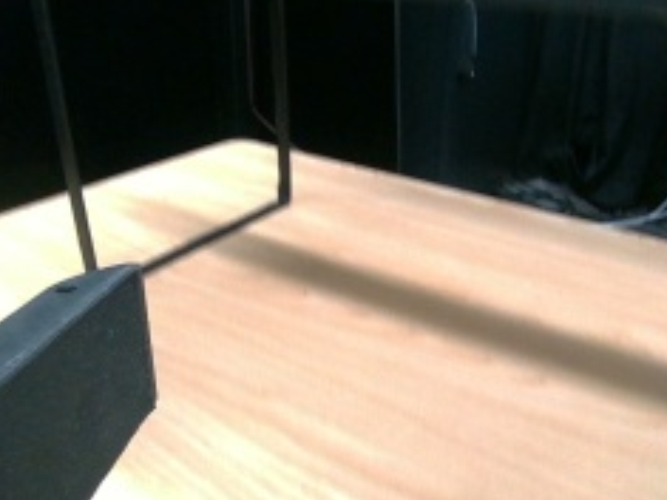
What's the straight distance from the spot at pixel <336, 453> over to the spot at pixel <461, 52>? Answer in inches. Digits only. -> 67.5
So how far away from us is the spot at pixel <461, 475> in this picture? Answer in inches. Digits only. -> 7.9
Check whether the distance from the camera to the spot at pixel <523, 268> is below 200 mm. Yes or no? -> no
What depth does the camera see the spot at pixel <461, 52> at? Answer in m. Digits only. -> 1.757
